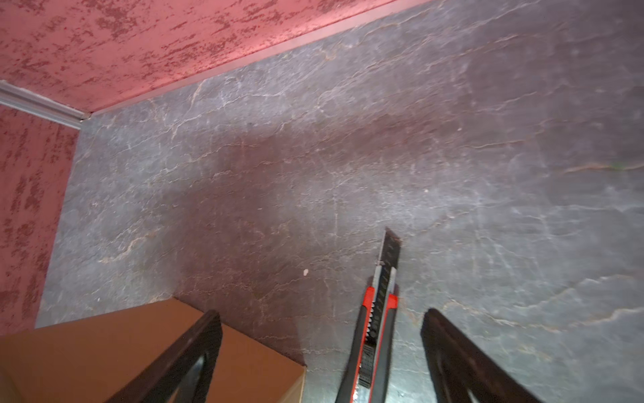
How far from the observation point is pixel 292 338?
0.248 metres

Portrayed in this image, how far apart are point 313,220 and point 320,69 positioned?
18.1cm

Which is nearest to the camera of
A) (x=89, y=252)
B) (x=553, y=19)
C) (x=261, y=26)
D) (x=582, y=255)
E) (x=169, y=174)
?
(x=582, y=255)

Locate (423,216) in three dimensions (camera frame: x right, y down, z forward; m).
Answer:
(0.100, 0.018, 0.215)

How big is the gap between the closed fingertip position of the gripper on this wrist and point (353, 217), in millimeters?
156

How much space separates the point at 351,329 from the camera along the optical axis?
0.739 ft

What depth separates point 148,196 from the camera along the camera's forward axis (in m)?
0.402

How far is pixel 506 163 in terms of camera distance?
19.5 centimetres

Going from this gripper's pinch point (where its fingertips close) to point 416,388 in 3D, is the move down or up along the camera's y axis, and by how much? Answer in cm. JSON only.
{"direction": "down", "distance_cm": 10.5}

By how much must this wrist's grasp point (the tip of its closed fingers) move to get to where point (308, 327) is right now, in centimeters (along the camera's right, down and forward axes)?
(-0.9, 8.2, 14.9)

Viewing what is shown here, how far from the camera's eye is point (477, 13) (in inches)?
8.85

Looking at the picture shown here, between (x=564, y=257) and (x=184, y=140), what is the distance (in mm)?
483

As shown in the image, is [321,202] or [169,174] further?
[169,174]

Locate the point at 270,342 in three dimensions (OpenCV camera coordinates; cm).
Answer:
(-5.4, 15.6, 25.8)

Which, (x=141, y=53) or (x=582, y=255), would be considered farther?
(x=141, y=53)

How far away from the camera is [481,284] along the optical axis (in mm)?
188

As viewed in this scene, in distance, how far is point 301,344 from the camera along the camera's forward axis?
24.4cm

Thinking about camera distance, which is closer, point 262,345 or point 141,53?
point 262,345

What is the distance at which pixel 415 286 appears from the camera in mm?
208

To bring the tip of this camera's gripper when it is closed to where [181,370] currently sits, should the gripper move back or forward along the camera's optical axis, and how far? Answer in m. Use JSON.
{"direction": "back", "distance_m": 0.023}

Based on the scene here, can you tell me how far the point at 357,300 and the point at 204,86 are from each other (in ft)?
1.290

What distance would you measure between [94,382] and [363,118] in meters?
0.310

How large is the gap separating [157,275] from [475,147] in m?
0.452

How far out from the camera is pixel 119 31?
344mm

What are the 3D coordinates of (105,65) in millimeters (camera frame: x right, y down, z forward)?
(-397, -226, 423)

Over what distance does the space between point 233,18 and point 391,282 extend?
0.373 meters

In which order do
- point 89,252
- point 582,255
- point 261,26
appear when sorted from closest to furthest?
point 582,255, point 261,26, point 89,252
